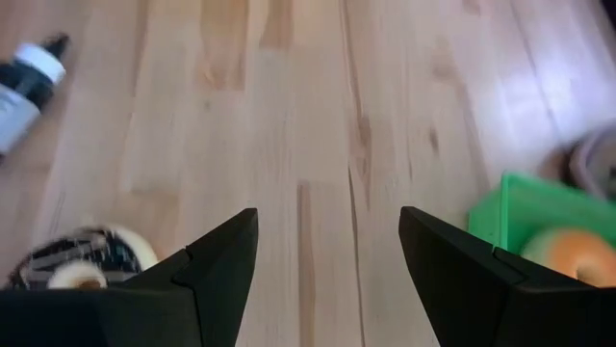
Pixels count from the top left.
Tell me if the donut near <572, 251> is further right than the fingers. Yes.
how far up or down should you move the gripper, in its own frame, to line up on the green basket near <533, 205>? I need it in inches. It's 2 inches down in the gripper's frame.
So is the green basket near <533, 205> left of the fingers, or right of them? Hmm, right.
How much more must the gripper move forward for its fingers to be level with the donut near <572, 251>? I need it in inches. Close to 4 inches.
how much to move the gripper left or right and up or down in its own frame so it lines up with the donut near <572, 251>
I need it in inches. It's 7 inches right and 3 inches down in the gripper's frame.
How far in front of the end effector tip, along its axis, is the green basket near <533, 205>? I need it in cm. That'd be 12 centimeters.
